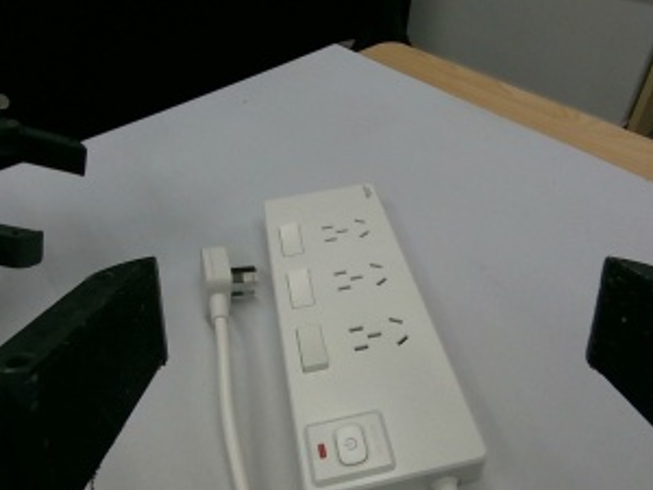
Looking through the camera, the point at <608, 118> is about 1.34m away.
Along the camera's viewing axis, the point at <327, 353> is 0.26m out.
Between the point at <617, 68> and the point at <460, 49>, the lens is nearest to the point at <617, 68>.
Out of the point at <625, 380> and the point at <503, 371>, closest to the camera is the point at <625, 380>.
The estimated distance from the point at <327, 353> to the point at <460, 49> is 1.53m.
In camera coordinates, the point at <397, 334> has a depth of 0.26m.
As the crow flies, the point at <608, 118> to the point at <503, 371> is 1.36m.
